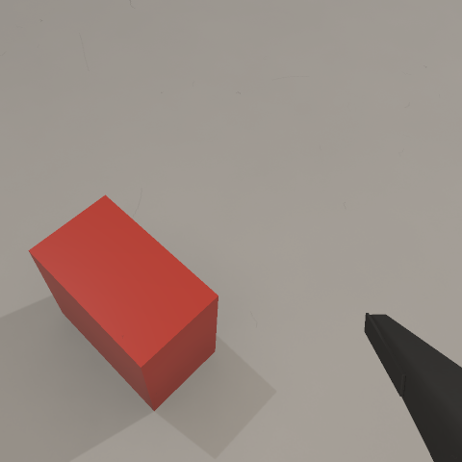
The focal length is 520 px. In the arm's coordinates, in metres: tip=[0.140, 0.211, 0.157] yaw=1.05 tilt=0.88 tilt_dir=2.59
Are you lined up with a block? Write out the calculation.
Block: pixel (130, 298)
Spot straight below the gripper: (186, 420)
Error right in the image ≈ -0.017 m
Error up in the image ≈ 0.026 m
Image right, in the arm's axes = (cos(yaw), sin(yaw)) = (cos(1.05), sin(1.05)) = (0.498, 0.867)
Image up, in the arm's axes = (-sin(yaw), cos(yaw)) = (-0.867, 0.498)
Move = error right × image right + error up × image up = -0.017 × (0.498, 0.867) + 0.026 × (-0.867, 0.498) = (-0.031, -0.002) m
New position = tip + move = (0.140, 0.211) + (-0.031, -0.002) = (0.109, 0.209) m
Distance to move = √((-0.031)² + (-0.002)²) = 0.031 m
Lined up (within 0.02 m)? 0.031 ≥ 0.02, so no
